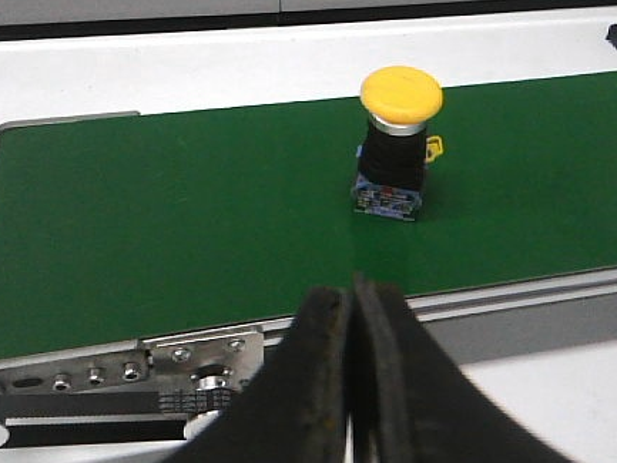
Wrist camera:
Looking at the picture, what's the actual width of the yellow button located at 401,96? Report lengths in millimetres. The width of the yellow button located at 401,96 is 37 mm.
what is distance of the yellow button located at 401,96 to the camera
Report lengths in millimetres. Looking through the camera, the yellow button located at 401,96 is about 319 mm away.
